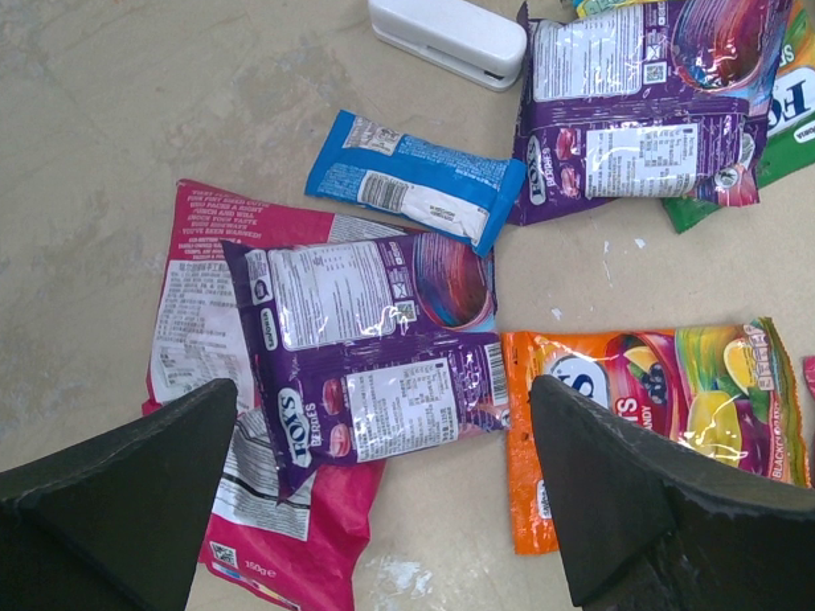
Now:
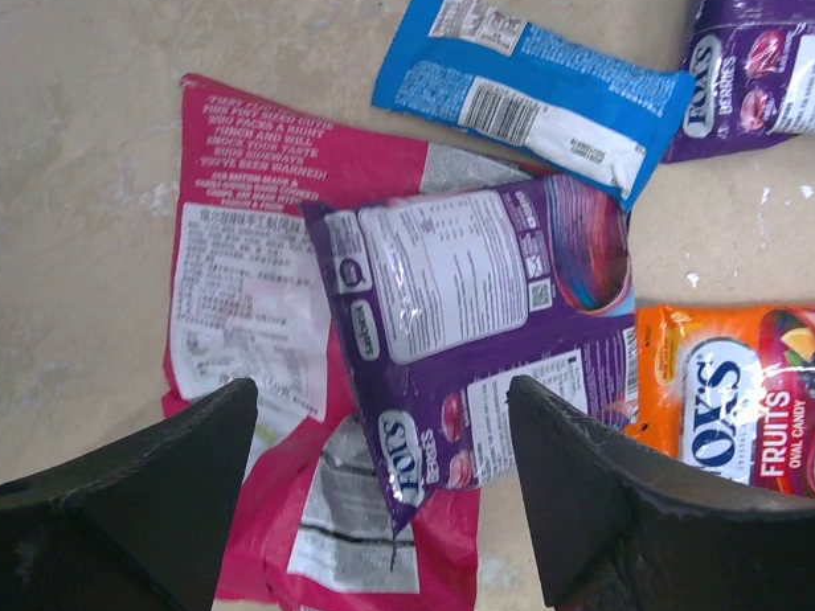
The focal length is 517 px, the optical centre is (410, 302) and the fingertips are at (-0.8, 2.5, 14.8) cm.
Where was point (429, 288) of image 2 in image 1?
[314, 300]
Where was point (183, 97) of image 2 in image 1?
[177, 192]
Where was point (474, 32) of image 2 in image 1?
[367, 142]
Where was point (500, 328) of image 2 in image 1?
[373, 334]
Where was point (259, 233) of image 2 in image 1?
[213, 274]
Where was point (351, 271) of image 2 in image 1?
[260, 289]
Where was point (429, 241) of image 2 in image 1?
[317, 270]
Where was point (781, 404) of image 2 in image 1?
[630, 409]
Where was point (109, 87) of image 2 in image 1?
[133, 191]
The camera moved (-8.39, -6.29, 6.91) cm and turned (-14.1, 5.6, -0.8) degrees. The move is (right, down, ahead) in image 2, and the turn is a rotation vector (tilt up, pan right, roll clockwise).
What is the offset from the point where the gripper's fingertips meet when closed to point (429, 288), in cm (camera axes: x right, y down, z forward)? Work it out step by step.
Match in image 1: (314, 300)
Lens distortion: small
Corrected for the turn = (314, 300) rotated by (14.1, -5.6, 0.8) degrees = (257, 166)
Shift in x = 257 - 429 = -172 px
Pixels from centre = 257 - 410 = -153 px
Depth = (focal length × move right - pixels from centre × move ahead) / shift = (517 × (-8.39) - (-153) × 6.91) / (-172) = (-4337.63 - (-1057.23)) / (-172) = -3280.4 / (-172) = 19.1 cm
Right of the camera = (x - centre x) × depth / focal length = (429 - 410) × 19.1 / 517 = 0.7 cm
Down from the camera = (y - centre y) × depth / focal length = (288 - 302) × 19.1 / 517 = -0.5 cm
From the fingertips = (right, down, depth) - fingertips = (0.7, -0.5, 19.1) - (-0.8, 2.5, 14.8) = (1.5, -3.0, 4.3) cm
Is that point where the fingertips would close? no
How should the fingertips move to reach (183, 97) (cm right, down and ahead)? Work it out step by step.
Match in image 1: (177, 192)
Lens distortion: small
Corrected for the turn = (177, 192) rotated by (14.1, -5.6, 0.8) degrees = (90, 34)
Shift in x = 90 - 183 = -93 px
Pixels from centre = 90 - 410 = -320 px
Depth = (focal length × move right - pixels from centre × move ahead) / shift = (517 × (-8.39) - (-320) × 6.91) / (-93) = (-4337.63 - (-2211.2)) / (-93) = -2126.43 / (-93) = 22.9 cm
Right of the camera ≈ -10.2 cm
Down from the camera ≈ -9.2 cm
From the fingertips = (right, down, depth) - fingertips = (-10.2, -9.2, 22.9) - (-0.8, 2.5, 14.8) = (-9.4, -11.7, 8.1) cm
Is that point where the fingertips would close? no
